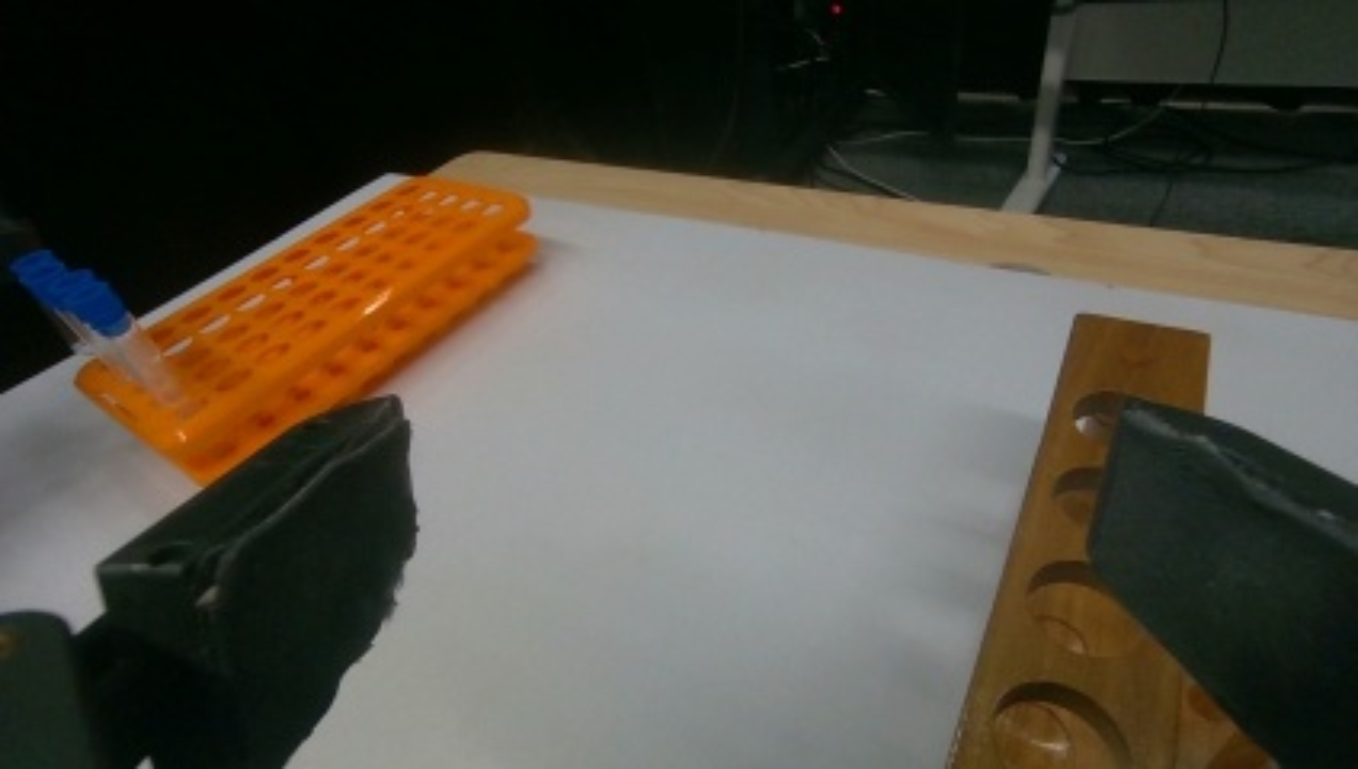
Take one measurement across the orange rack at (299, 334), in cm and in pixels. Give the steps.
Actual span ≈ 23.9 cm
Opposite edges: (134, 431), (528, 204)
Apparent span = √((528 − 134)² + (431 − 204)²) = 455 px
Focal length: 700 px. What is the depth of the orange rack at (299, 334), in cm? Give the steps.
Distance from the camera = focal length × actual span ÷ apparent span = 700 × 23.9 ÷ 455 = 36.8 cm
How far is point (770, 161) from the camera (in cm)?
168.7
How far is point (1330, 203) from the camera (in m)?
1.376
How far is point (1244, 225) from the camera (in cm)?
137.3
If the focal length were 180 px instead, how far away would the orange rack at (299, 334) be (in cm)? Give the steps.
Distance from the camera = focal length × actual span ÷ apparent span = 180 × 23.9 ÷ 455 = 9.5 cm
